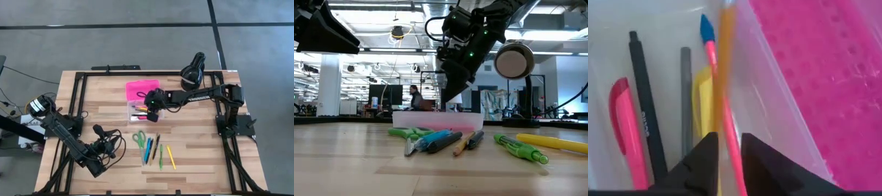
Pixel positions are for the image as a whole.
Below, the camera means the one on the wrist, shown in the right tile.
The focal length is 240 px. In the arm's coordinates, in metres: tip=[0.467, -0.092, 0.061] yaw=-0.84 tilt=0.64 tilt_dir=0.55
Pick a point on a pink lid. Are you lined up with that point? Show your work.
Pink lid: at (838, 77)
Spot straight below the gripper: (709, 151)
Error right in the image ≈ 0.112 m
Error up in the image ≈ 0.063 m
Image right, in the arm's axes = (cos(yaw), sin(yaw)) = (cos(-0.84), sin(-0.84)) = (0.667, -0.745)
Image up, in the arm's axes = (-sin(yaw), cos(yaw)) = (0.745, 0.667)
Move = error right × image right + error up × image up = 0.112 × (0.667, -0.745) + 0.063 × (0.745, 0.667) = (0.122, -0.041) m
New position = tip + move = (0.467, -0.092) + (0.122, -0.041) = (0.589, -0.133) m
Length of the move = √(0.122² + (-0.041)²) = 0.129 m
Lined up (within 0.02 m)? 0.129 ≥ 0.02, so no
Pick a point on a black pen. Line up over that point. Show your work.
Black pen: at (644, 99)
Spot straight below the gripper: (709, 151)
Error right in the image ≈ -0.047 m
Error up in the image ≈ 0.034 m
Image right, in the arm's axes = (cos(yaw), sin(yaw)) = (cos(-0.84), sin(-0.84)) = (0.667, -0.745)
Image up, in the arm's axes = (-sin(yaw), cos(yaw)) = (0.745, 0.667)
Move = error right × image right + error up × image up = -0.047 × (0.667, -0.745) + 0.034 × (0.745, 0.667) = (-0.006, 0.058) m
New position = tip + move = (0.467, -0.092) + (-0.006, 0.058) = (0.461, -0.034) m
Length of the move = √((-0.006)² + 0.058²) = 0.058 m
Lined up already (within 0.02 m)? 0.058 ≥ 0.02, so no
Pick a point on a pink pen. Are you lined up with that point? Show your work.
Pink pen: at (625, 136)
Spot straight below the gripper: (709, 151)
Error right in the image ≈ -0.058 m
Error up in the image ≈ 0.009 m
Image right, in the arm's axes = (cos(yaw), sin(yaw)) = (cos(-0.84), sin(-0.84)) = (0.667, -0.745)
Image up, in the arm's axes = (-sin(yaw), cos(yaw)) = (0.745, 0.667)
Move = error right × image right + error up × image up = -0.058 × (0.667, -0.745) + 0.009 × (0.745, 0.667) = (-0.032, 0.049) m
New position = tip + move = (0.467, -0.092) + (-0.032, 0.049) = (0.435, -0.043) m
Length of the move = √((-0.032)² + 0.049²) = 0.059 m
Lined up (within 0.02 m)? 0.059 ≥ 0.02, so no
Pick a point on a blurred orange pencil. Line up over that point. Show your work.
Blurred orange pencil: at (727, 48)
Spot straight below the gripper: (709, 151)
Error right in the image ≈ 0.013 m
Error up in the image ≈ 0.080 m
Image right, in the arm's axes = (cos(yaw), sin(yaw)) = (cos(-0.84), sin(-0.84)) = (0.667, -0.745)
Image up, in the arm's axes = (-sin(yaw), cos(yaw)) = (0.745, 0.667)
Move = error right × image right + error up × image up = 0.013 × (0.667, -0.745) + 0.080 × (0.745, 0.667) = (0.068, 0.044) m
New position = tip + move = (0.467, -0.092) + (0.068, 0.044) = (0.535, -0.048) m
Length of the move = √(0.068² + 0.044²) = 0.081 m
Lined up already (within 0.02 m)? 0.081 ≥ 0.02, so no
